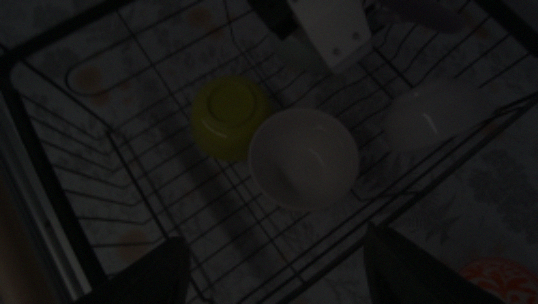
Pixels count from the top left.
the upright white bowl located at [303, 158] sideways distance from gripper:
Right by 3.4 centimetres
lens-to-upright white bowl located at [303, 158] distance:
34.0 centimetres
